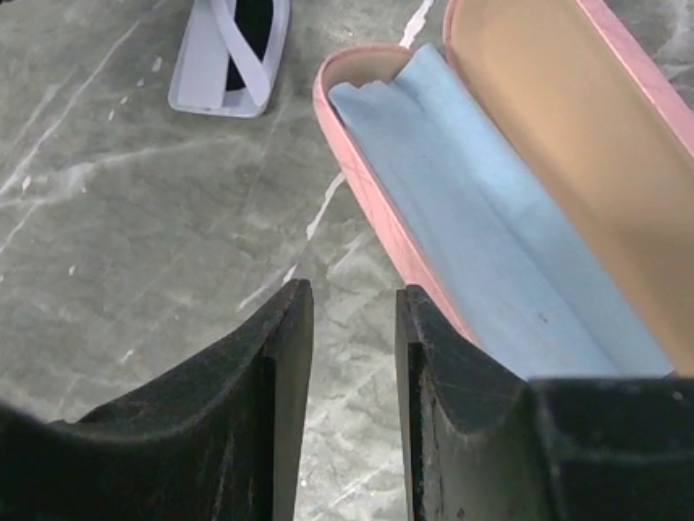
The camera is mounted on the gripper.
(1) How far does pixel 563,275 lie from the point of view of this shot? Tell me briefly.
Solution: The camera depth at pixel 563,275 is 0.209 m.
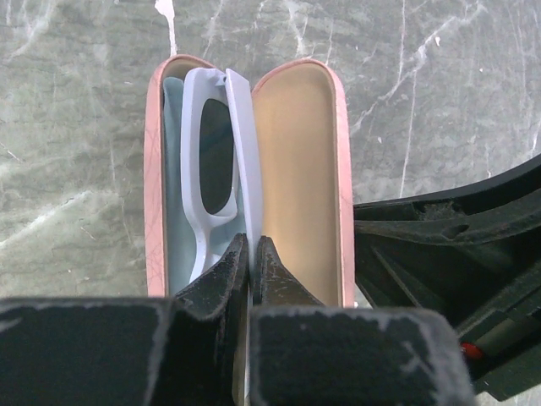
(2) How far does pixel 96,119 lie from the point of view of this shot? Tell me briefly.
Solution: The camera depth at pixel 96,119 is 0.166 m.
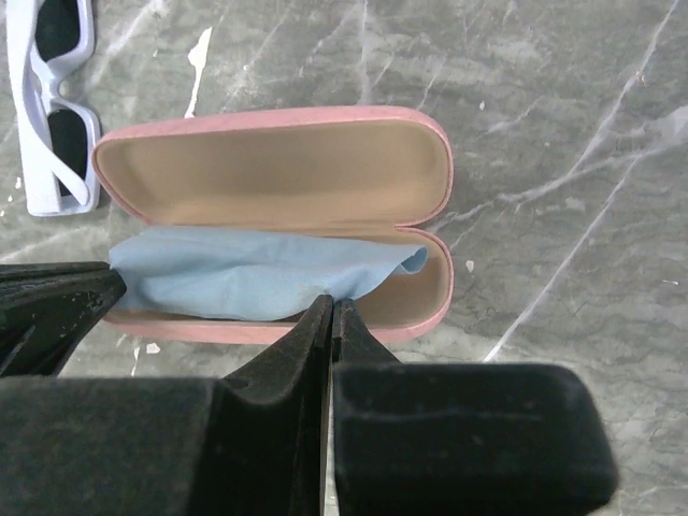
(3) How far does pixel 199,149 lie from the point of view of this shot? Tell me briefly.
Solution: The camera depth at pixel 199,149 is 0.179 m.
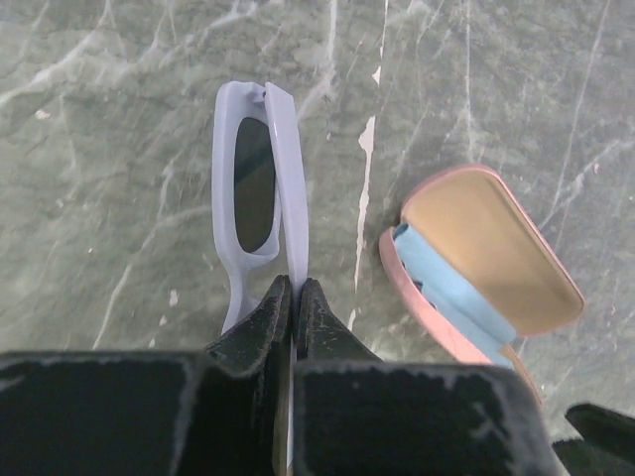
(4) How far does pixel 186,40 lie from the point of view of this shot? Tell me briefly.
Solution: The camera depth at pixel 186,40 is 0.172 m.
